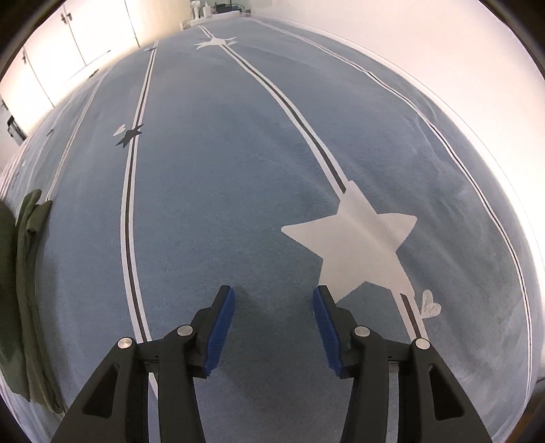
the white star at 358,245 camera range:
12.4 cm
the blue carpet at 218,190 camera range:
14.1 cm
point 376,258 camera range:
12.0 cm
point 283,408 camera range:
8.5 cm
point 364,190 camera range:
14.0 cm
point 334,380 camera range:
9.2 cm
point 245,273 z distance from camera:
11.8 cm
